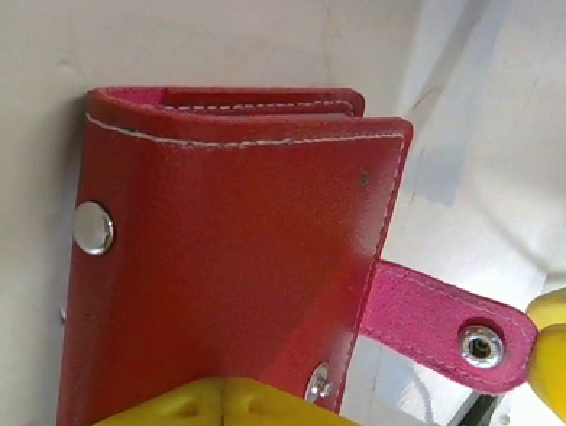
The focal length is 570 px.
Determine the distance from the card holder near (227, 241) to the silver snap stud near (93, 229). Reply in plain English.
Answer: Straight-line distance, the card holder near (227, 241) to the silver snap stud near (93, 229): 2.0 centimetres.
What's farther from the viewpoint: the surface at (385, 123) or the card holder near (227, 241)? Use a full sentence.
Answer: Seen from the camera, of the surface at (385, 123) and the card holder near (227, 241) the further one is the surface at (385, 123).
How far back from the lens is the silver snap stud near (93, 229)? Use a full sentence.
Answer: From the viewpoint of this photo, the silver snap stud near (93, 229) is 6.9 centimetres away.
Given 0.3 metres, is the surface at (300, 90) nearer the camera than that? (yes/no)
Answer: Yes.
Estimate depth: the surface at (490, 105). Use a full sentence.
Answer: The surface at (490, 105) sits 22.9 centimetres from the camera.
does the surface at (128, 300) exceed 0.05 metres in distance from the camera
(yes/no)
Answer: Yes.
